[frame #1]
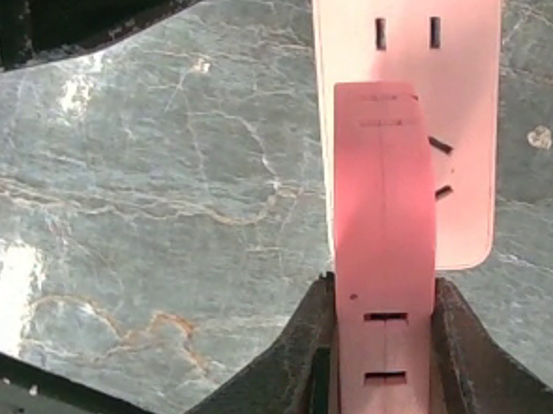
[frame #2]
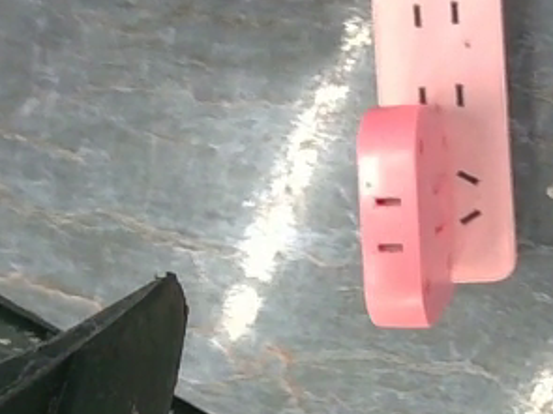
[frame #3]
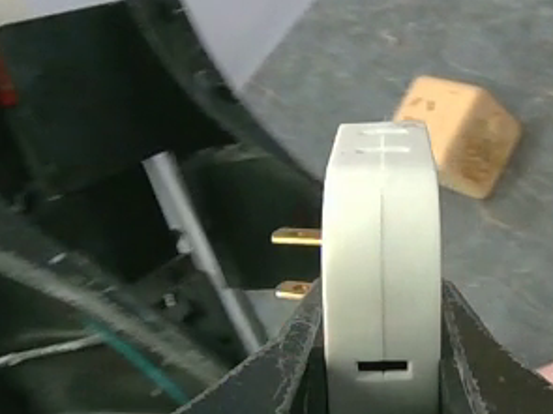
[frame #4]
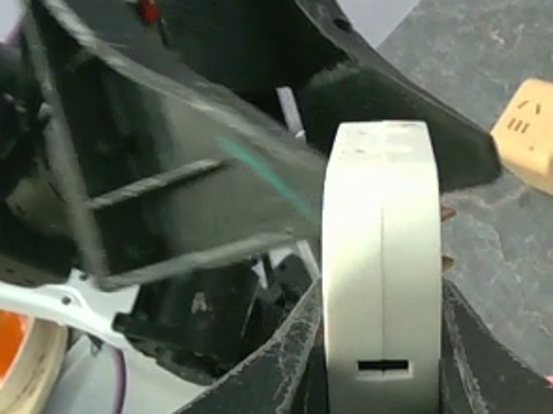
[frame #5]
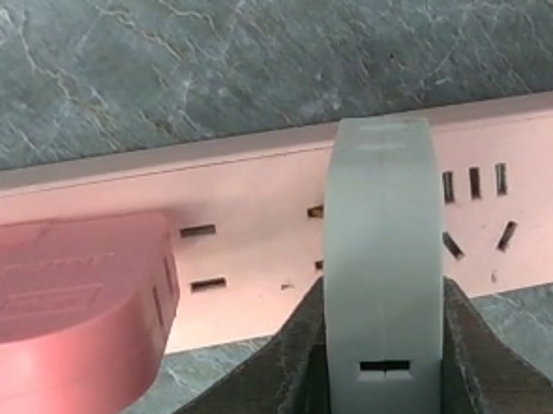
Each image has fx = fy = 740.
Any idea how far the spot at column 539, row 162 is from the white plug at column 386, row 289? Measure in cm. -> 8
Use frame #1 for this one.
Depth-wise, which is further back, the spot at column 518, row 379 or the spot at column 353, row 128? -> spot at column 353, row 128
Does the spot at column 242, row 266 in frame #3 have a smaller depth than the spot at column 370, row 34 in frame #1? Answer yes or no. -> no
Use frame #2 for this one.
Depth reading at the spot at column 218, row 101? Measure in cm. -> 30
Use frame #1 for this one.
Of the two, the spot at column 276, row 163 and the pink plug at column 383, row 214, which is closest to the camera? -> pink plug at column 383, row 214
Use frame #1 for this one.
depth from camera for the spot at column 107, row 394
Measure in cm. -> 27
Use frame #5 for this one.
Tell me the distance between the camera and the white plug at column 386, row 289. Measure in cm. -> 10
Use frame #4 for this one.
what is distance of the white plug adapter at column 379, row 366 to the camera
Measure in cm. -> 11
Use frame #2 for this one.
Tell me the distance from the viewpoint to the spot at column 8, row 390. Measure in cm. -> 10
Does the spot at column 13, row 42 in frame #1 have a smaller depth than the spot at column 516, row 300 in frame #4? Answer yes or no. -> yes
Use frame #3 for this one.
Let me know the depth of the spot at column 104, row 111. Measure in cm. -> 23
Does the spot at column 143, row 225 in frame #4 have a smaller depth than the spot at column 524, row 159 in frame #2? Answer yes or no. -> yes
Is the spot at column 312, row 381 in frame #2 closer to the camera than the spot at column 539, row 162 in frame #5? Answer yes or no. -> no
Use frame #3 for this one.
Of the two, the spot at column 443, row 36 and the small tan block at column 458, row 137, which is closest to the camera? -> small tan block at column 458, row 137
